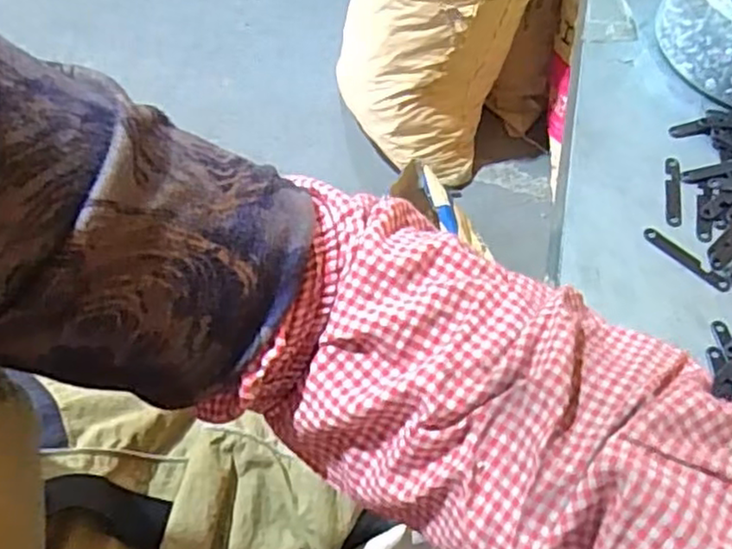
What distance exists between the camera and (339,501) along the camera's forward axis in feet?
1.767

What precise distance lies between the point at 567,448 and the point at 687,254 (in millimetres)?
184

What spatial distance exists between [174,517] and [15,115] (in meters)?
0.338

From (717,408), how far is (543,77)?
1.433 m

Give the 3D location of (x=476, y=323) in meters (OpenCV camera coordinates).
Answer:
(0.044, 0.018, 0.264)

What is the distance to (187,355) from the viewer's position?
0.854ft

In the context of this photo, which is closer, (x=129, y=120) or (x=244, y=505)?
(x=129, y=120)

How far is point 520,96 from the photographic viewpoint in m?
1.556

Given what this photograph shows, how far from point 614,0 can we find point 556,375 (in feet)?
1.198

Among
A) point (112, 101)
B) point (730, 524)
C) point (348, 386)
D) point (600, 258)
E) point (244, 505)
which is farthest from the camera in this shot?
point (244, 505)

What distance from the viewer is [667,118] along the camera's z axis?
0.424 meters

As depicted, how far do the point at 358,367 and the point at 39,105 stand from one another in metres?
0.144

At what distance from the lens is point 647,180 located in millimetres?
393

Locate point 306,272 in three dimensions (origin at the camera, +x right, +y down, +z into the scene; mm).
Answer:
(-23, -2, 275)

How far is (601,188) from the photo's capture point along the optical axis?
0.388 metres

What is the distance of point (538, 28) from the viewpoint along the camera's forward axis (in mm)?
1464

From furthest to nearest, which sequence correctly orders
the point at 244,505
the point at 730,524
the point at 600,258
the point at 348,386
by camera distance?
the point at 244,505, the point at 600,258, the point at 348,386, the point at 730,524

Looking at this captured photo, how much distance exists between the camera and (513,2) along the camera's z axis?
118.0 centimetres

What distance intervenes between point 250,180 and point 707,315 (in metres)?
0.245

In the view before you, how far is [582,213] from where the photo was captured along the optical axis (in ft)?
1.240

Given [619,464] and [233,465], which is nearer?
[619,464]

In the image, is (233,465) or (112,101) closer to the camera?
(112,101)

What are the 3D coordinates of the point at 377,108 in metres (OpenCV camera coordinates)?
(0.025, -0.334, 1.332)
